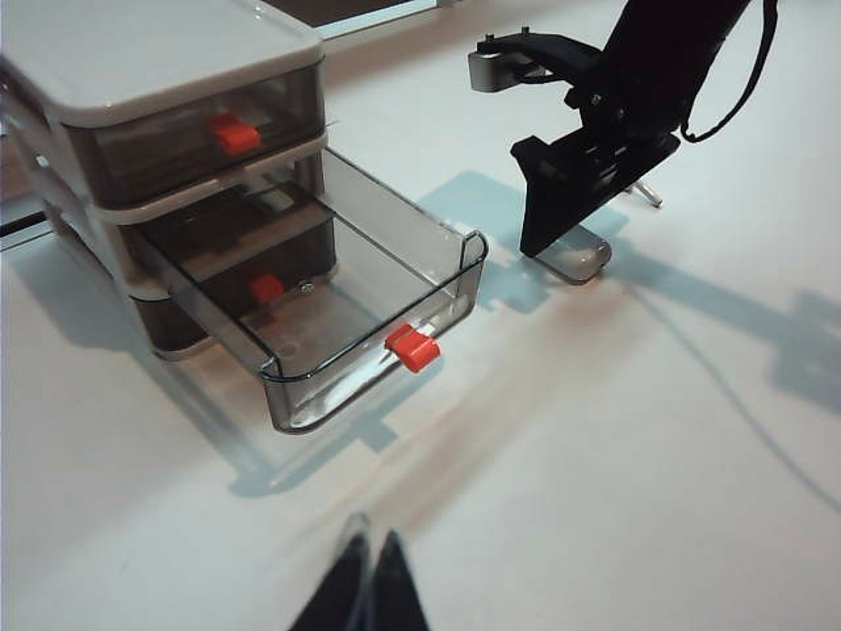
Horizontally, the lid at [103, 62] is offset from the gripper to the left.
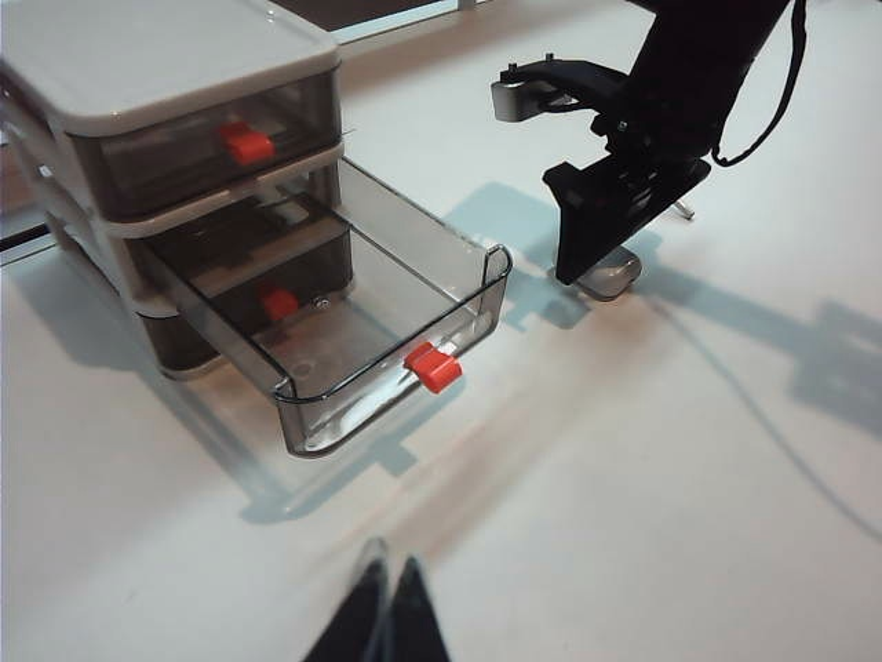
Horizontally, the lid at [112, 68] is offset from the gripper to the left.
